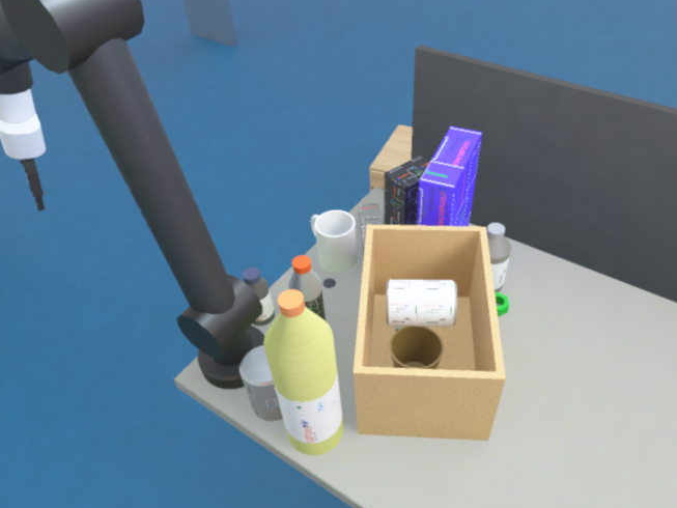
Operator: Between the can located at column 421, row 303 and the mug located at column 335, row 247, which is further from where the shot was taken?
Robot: mug
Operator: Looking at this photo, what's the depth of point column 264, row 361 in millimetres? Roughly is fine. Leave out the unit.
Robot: 829
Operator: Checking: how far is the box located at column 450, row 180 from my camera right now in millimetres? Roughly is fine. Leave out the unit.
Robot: 914
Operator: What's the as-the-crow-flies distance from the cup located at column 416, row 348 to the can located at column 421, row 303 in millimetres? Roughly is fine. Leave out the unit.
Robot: 109
